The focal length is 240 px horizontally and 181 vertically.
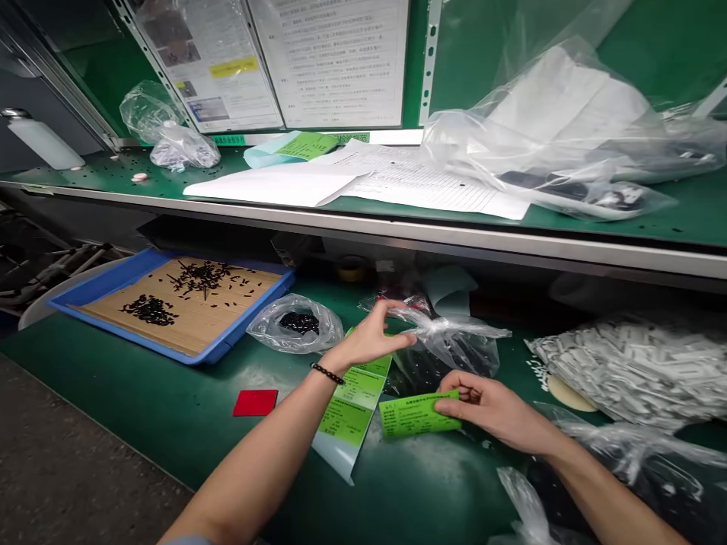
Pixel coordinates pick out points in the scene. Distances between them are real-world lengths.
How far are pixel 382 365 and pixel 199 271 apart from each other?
666 millimetres

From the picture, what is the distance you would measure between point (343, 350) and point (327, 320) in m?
0.167

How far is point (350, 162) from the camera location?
0.358m

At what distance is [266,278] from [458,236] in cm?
63.4

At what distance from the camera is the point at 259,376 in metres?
0.475

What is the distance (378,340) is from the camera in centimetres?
32.9

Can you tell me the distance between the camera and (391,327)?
1.474 feet

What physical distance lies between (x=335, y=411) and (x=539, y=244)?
0.441 meters

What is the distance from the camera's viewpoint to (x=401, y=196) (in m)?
0.252

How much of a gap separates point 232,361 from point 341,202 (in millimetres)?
503

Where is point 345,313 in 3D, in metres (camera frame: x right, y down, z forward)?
(-0.044, 0.132, 0.576)

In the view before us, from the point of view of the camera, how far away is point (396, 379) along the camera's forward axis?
436 mm

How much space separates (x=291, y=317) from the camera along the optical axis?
1.876 feet

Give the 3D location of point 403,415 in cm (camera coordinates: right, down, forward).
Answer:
(4.6, 22.4, 28.6)

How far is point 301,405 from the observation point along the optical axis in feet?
0.926

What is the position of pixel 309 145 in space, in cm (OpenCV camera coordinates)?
(-8.8, -27.3, 38.8)

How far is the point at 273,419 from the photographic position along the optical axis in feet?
0.898

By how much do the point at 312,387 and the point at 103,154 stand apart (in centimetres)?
92.5
